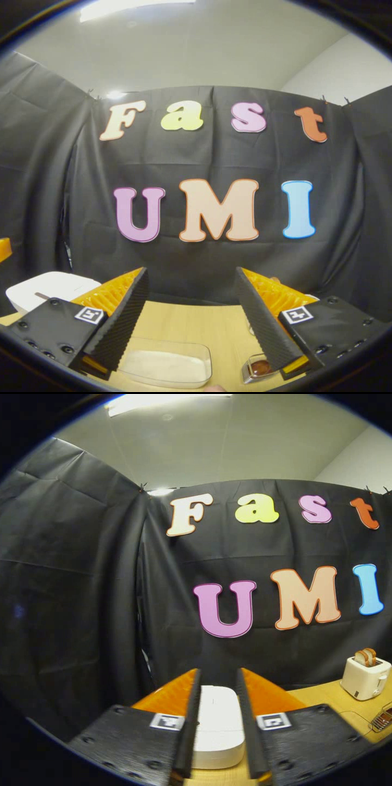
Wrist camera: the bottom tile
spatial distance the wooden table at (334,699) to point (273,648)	39.0 cm
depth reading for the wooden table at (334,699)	36.1 cm
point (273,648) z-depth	67.3 cm
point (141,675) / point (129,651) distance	17.5 cm
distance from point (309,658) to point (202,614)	56.4 cm
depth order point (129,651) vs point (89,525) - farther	Point (129,651)
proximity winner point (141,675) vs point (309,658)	Point (309,658)
